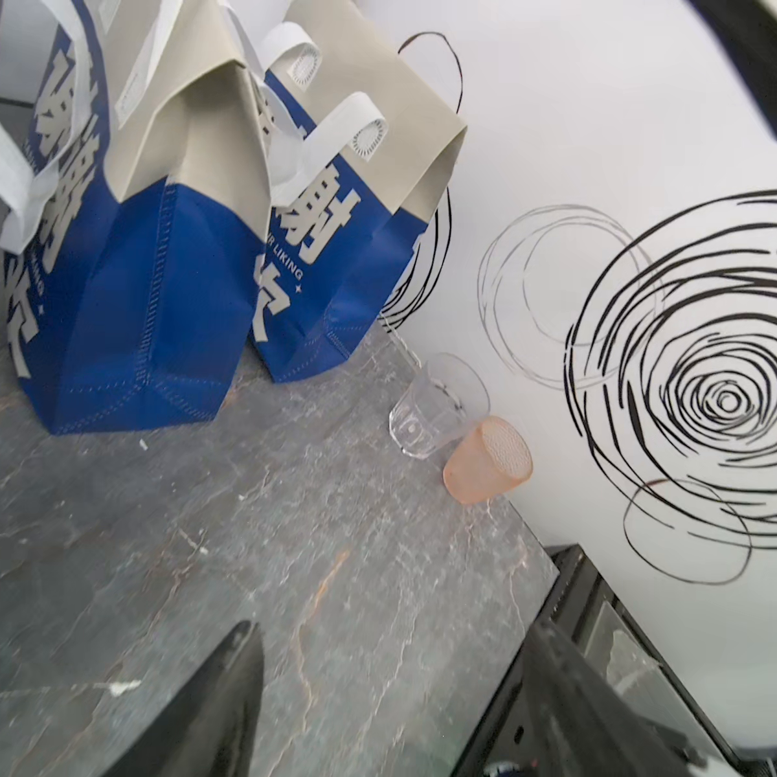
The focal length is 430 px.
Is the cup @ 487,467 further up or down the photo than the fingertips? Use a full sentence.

In the photo, the cup @ 487,467 appears further up.

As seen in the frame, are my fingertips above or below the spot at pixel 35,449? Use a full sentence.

The fingertips appear below the spot at pixel 35,449 in the frame.

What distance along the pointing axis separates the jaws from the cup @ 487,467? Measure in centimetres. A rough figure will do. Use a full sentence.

The along-axis distance from the fingertips to the cup @ 487,467 works out to 30 cm.

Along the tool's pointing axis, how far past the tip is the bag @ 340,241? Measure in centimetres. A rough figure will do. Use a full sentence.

The remaining forward travel before the fingers are even with the bag @ 340,241 is 30 cm.

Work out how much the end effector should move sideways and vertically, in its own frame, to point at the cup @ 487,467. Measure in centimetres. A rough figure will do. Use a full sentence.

Aligning the claw with the cup @ 487,467 in the tool frame takes 10 cm to the right and 17 cm down.

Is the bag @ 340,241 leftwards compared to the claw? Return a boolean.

true

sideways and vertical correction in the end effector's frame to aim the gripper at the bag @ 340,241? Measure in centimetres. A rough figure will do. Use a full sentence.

The alignment correction needed for the bag @ 340,241 in the tool frame is 4 cm to the left and 3 cm up.

